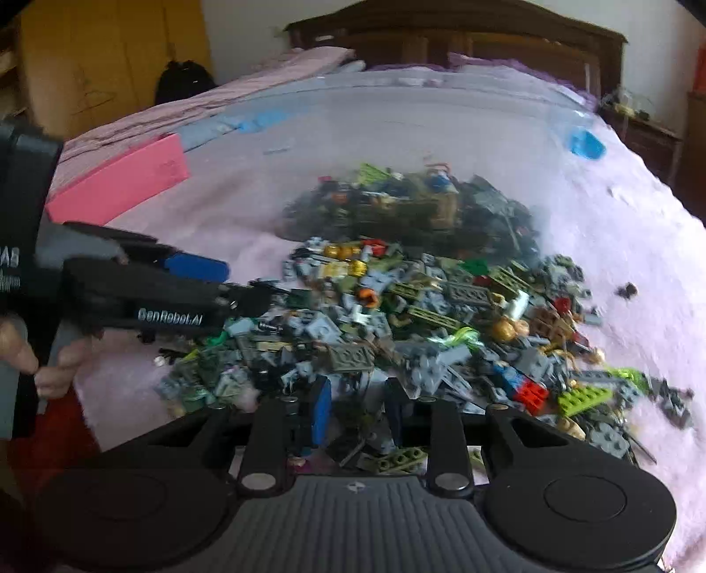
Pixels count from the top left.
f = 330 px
Would you say the spot at pixel (140, 350) is behind the spot at pixel (120, 108), depth-wise, from the camera's view? True or false?

false

Give me the difference in range between the spot at pixel (407, 245) and the spot at pixel (445, 301), the first being farther. Round it. Don't use digits.

five centimetres

camera to the spot at pixel (481, 273) distance pls
Round it. Don't use digits.

twenty-two centimetres

Estimate the camera's range to the spot at pixel (571, 189). Round it. Don't use digits.

thirty-six centimetres

Does the spot at pixel (167, 316) lie beyond 7 centimetres of the camera? True or false?

true

